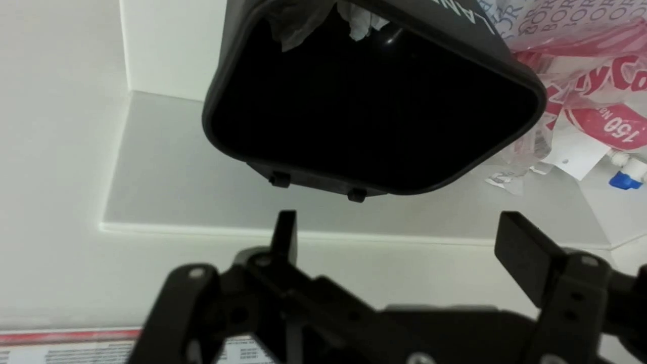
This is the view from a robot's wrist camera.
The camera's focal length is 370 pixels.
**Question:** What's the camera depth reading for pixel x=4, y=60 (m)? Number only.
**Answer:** 0.346

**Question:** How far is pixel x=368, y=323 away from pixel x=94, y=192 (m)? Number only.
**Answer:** 0.307

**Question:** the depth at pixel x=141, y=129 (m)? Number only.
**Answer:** 0.349

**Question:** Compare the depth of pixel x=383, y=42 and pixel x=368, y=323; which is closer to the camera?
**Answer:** pixel x=368, y=323

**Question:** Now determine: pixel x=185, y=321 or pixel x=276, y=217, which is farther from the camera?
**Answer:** pixel x=276, y=217

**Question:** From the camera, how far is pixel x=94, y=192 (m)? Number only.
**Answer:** 0.310

